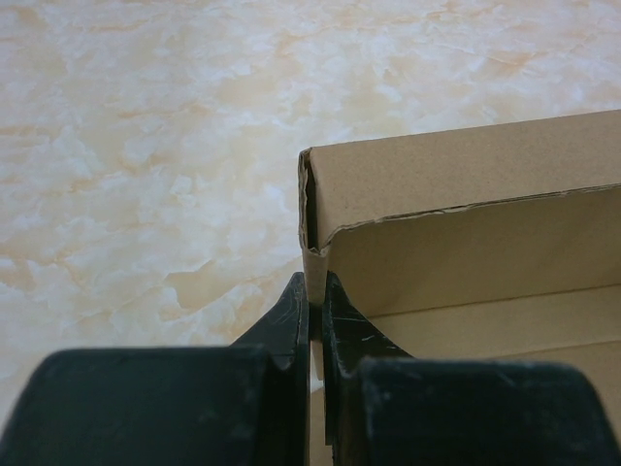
Input: Work out how much farther the spot at (270, 140) lies from the camera than the spot at (343, 300) does.
Output: Roughly 6.8 inches
Input: Ranking the spot at (346, 346) and the spot at (165, 72) by distance from the camera, which comes out farther?
Output: The spot at (165, 72)
Input: The spot at (340, 344) or the spot at (212, 116), farther from camera?
Output: The spot at (212, 116)
Input: Give the depth of the spot at (176, 213) relative to the camera.
Output: Roughly 9.9 inches
